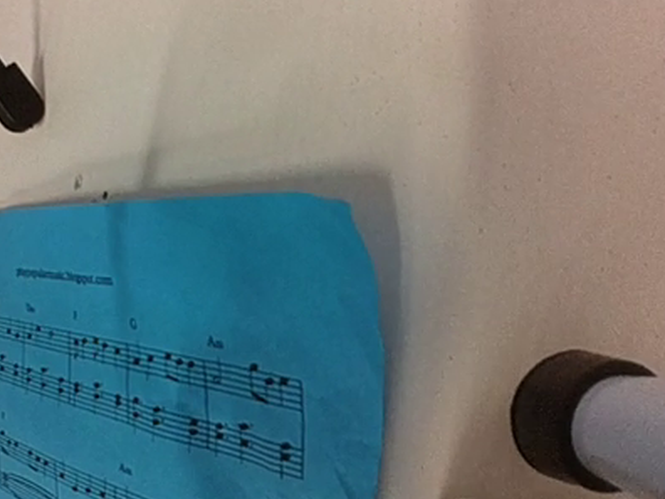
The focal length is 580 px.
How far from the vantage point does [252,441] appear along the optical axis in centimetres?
12.1

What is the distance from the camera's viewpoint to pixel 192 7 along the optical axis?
137 mm

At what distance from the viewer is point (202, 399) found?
128mm

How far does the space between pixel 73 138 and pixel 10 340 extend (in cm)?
7.1

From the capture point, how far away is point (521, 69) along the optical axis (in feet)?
0.32

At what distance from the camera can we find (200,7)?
13.6cm

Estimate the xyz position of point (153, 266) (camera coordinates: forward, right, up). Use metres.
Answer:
(0.137, -0.044, -0.004)

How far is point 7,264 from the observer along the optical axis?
6.74 inches

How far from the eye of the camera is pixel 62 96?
163mm

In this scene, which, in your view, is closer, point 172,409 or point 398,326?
point 398,326

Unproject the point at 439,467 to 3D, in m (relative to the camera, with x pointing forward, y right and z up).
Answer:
(0.102, 0.021, -0.040)

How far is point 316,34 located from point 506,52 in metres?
0.04

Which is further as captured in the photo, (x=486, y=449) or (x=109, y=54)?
(x=109, y=54)

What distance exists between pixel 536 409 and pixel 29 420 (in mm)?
153

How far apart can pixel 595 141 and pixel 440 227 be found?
0.105 feet

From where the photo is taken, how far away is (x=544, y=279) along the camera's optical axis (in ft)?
0.31

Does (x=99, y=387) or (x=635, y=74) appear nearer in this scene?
(x=635, y=74)

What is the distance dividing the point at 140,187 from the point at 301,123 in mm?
50

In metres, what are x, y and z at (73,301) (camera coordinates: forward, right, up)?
(0.152, -0.073, -0.015)

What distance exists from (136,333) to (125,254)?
0.02 meters

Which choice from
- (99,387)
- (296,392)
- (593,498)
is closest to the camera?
(593,498)

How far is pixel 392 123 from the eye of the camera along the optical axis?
0.11 meters

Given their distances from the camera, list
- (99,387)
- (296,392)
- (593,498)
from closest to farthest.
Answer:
(593,498)
(296,392)
(99,387)
